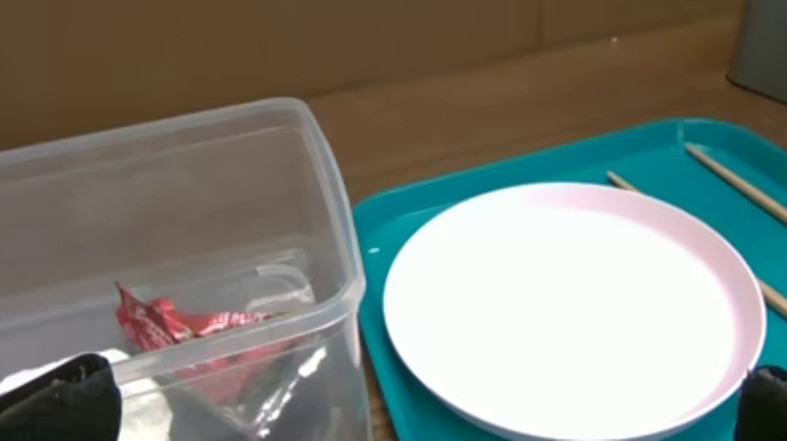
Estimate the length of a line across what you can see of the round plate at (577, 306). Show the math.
True size ≈ 18.1 cm
Edge pixels: (386, 316), (764, 316)
Apparent size = 764 - 386 = 378 px
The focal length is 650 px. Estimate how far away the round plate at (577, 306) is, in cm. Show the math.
Distance from the camera = focal length · true size / apparent size = 650 · 18.1 / 378 = 31.1 cm
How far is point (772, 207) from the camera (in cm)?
39.7
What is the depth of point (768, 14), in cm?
51.2
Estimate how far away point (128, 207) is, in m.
0.357
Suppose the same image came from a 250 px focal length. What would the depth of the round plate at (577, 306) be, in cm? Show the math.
Distance from the camera = focal length · true size / apparent size = 250 · 18.1 / 378 = 12.0 cm
